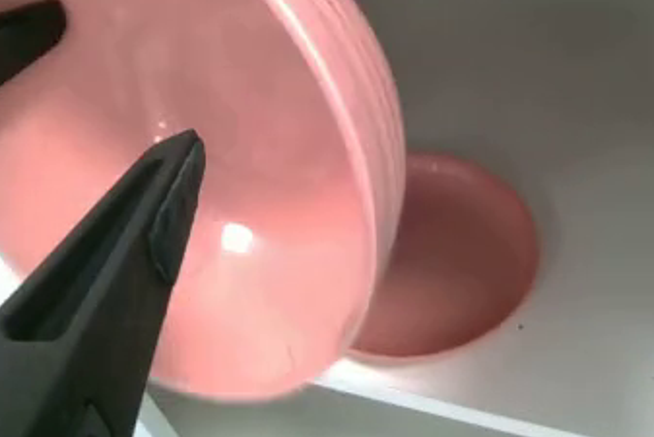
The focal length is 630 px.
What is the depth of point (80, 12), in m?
0.173
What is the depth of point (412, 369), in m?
0.340
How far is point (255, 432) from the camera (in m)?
0.583
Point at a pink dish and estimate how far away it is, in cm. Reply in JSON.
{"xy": [460, 272], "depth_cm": 36.7}
